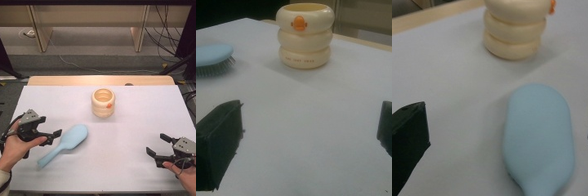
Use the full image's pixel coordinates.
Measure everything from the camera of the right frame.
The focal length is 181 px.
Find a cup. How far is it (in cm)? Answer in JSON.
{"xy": [514, 30], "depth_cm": 26.4}
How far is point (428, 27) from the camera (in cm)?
35.5
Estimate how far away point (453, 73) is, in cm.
28.3
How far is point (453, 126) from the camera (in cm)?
22.7
